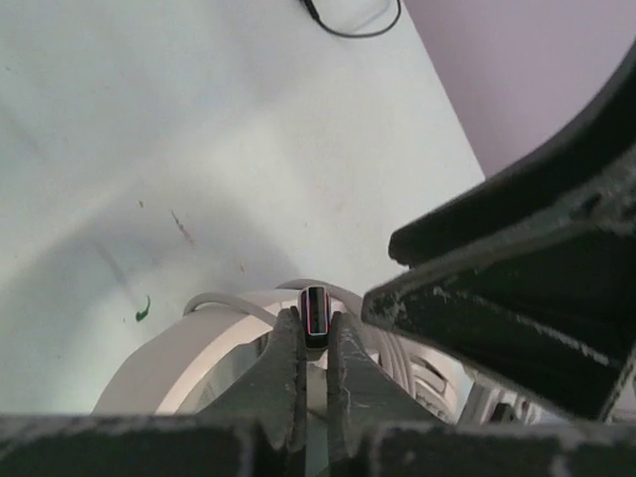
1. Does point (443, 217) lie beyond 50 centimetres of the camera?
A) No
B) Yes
A
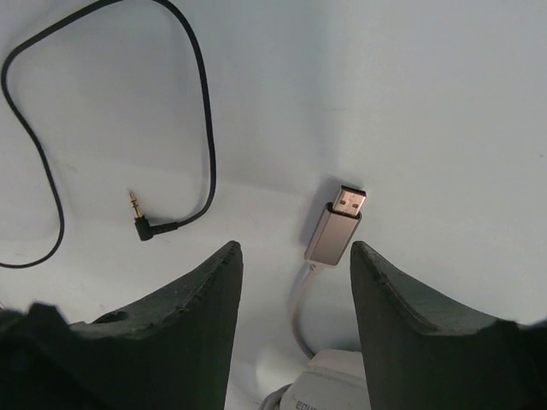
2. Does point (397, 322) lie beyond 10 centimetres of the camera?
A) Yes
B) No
B
